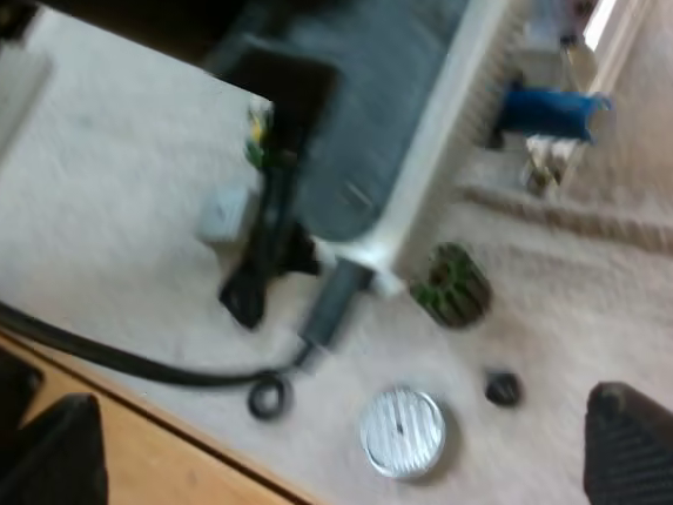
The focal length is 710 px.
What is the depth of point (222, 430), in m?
0.481
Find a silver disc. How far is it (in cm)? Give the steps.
Position in the image: (402, 432)
Edge pixels: (399, 386), (406, 478)
Size in pixels = √((406 - 399)² + (478 - 386)²) = 92 px
Real size ≈ 4.9 cm
Depth = focal length × real size / size in pixels = 710 × 4.9 / 92 = 37.8 cm
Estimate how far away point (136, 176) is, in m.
0.625
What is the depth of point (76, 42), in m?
0.753
